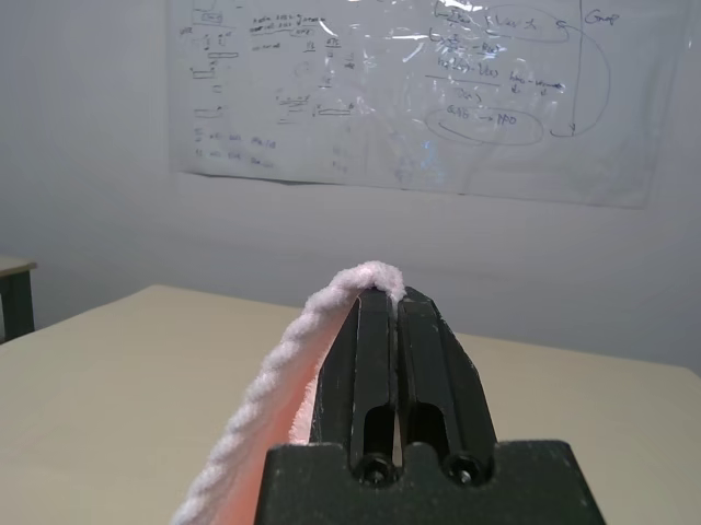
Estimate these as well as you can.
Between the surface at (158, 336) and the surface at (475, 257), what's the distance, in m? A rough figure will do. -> Roughly 0.8 metres.
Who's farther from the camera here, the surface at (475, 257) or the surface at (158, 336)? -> The surface at (475, 257) is deeper.
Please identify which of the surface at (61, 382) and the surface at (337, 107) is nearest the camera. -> The surface at (61, 382), I think.
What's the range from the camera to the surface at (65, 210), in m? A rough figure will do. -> 1.5 metres from the camera.
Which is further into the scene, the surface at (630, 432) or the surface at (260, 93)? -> The surface at (260, 93), by depth.
